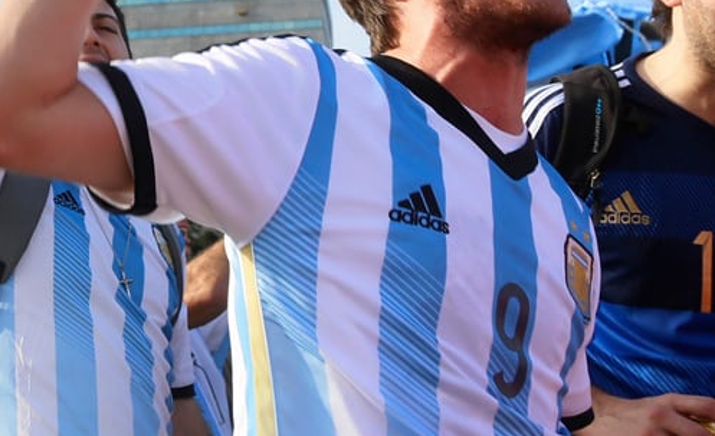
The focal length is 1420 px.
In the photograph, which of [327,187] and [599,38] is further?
[599,38]

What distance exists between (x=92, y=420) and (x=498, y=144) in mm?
1316

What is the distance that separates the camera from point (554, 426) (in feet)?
7.31

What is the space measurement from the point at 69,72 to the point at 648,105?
1.88 meters

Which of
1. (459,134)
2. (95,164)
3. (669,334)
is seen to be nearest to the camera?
(95,164)

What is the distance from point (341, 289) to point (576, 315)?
570 mm

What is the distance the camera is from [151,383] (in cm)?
329

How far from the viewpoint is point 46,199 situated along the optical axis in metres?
3.17

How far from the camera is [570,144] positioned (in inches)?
126

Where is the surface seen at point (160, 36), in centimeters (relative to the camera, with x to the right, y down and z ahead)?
(-1088, -999, 7864)

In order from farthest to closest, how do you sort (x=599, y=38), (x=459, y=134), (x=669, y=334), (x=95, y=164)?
(x=599, y=38) → (x=669, y=334) → (x=459, y=134) → (x=95, y=164)

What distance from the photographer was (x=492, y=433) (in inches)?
79.9

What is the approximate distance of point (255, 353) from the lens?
1970 mm

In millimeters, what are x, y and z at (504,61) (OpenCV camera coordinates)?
(238, -254, 2334)

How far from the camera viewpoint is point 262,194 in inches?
74.6

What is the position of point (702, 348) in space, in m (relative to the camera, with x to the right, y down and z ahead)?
(0.76, 0.29, 3.15)

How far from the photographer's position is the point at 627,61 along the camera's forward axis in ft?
11.6

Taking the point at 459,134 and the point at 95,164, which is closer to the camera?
the point at 95,164

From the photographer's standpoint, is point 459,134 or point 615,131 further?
point 615,131

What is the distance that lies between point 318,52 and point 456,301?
0.41 metres

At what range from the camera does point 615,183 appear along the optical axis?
3.19 m

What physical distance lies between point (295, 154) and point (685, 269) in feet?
4.86

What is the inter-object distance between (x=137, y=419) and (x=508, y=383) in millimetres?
1349
